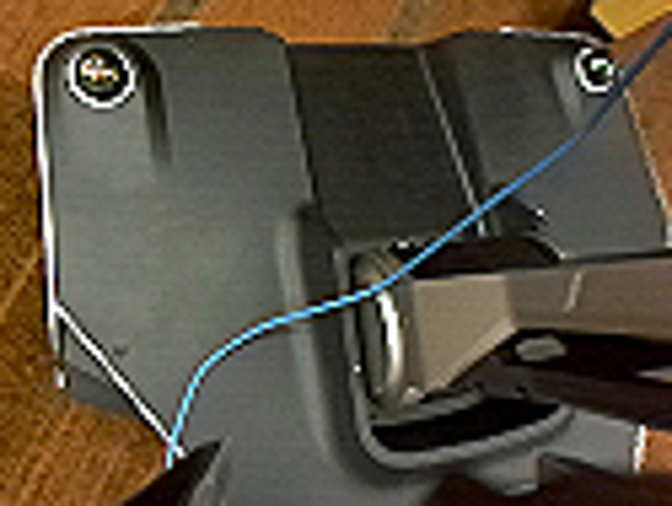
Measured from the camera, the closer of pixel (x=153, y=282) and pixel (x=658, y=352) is pixel (x=658, y=352).
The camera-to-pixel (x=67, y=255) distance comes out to 38.6 centimeters.
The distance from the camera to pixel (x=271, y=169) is 45.1 centimeters.
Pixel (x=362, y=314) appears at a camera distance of 39.3 centimeters.
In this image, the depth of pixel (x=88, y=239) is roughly 39.3 centimeters.
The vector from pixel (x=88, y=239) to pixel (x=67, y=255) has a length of 2.1 centimeters.
